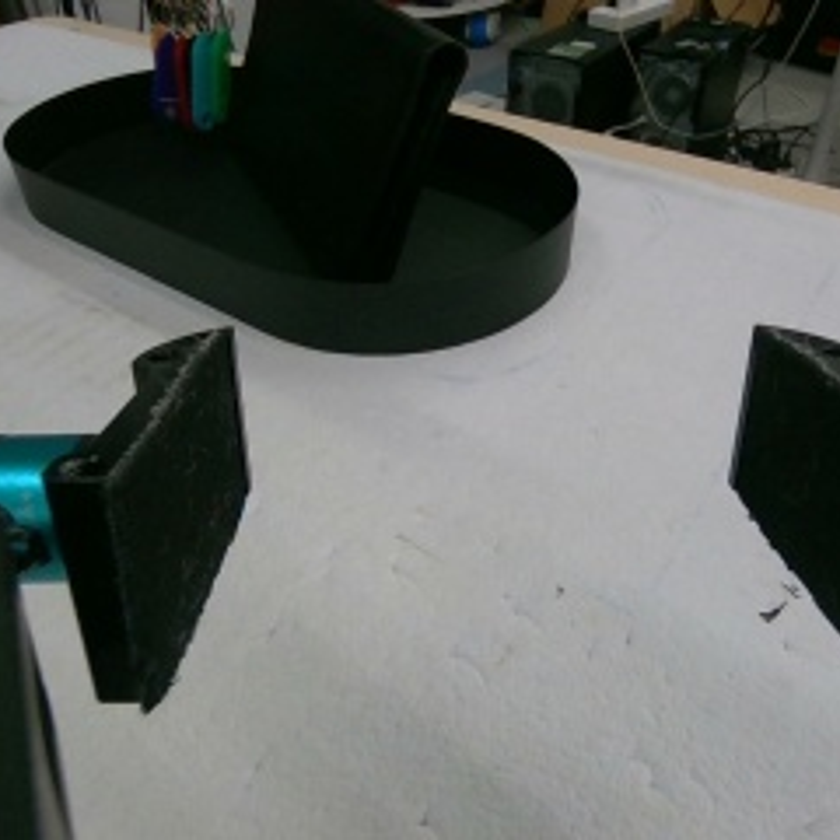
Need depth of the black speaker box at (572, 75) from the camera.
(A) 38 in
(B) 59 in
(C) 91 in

(B)

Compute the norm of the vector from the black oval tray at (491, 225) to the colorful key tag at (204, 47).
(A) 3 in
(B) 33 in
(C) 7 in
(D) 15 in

(C)

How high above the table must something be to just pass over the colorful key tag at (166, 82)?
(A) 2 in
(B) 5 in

(A)

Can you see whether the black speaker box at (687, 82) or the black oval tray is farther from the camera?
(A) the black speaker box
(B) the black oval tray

(A)

